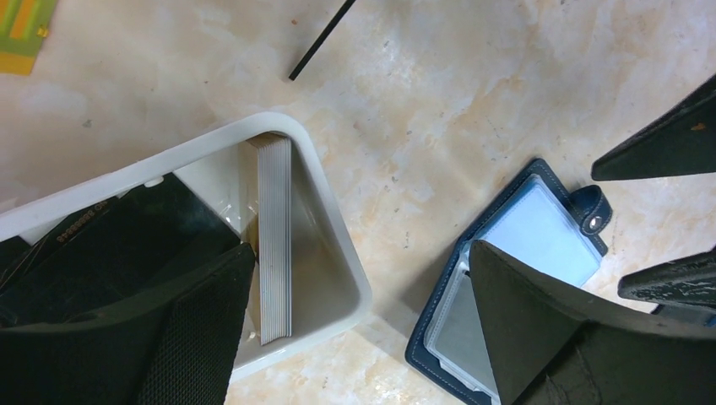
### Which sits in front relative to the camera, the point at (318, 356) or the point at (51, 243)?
the point at (51, 243)

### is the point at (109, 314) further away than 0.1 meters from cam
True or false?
false

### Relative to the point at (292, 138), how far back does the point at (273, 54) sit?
0.045 meters

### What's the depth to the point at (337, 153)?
0.203 meters

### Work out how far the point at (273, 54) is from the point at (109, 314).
0.142 meters

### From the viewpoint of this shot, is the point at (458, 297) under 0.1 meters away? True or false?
false

